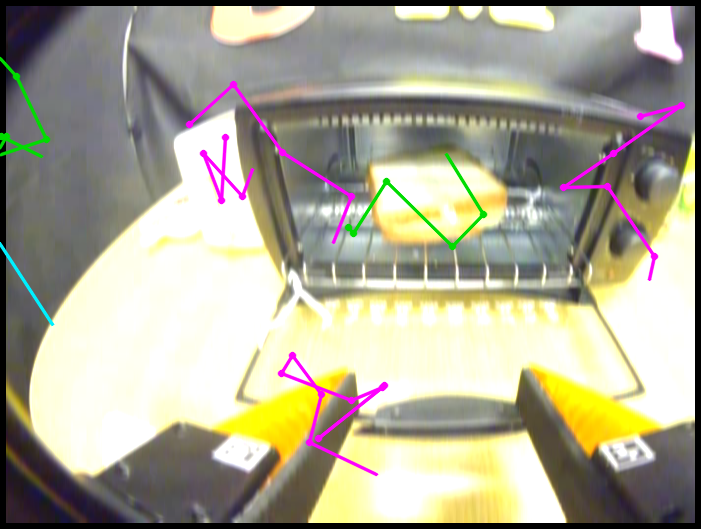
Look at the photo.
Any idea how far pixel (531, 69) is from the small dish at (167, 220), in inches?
approx 29.1 inches
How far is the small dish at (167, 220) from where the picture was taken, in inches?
Looks like 17.5 inches.
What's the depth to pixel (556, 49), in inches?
The camera is 16.4 inches from pixel (556, 49).
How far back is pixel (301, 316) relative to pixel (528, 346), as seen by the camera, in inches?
My estimate is 2.5 inches.
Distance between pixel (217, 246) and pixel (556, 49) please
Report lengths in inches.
29.3 inches
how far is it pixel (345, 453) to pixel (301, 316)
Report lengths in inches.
About 5.6 inches.
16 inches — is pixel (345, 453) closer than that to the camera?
Yes
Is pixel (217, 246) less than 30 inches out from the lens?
Yes
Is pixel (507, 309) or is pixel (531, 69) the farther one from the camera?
Pixel (531, 69) is further.
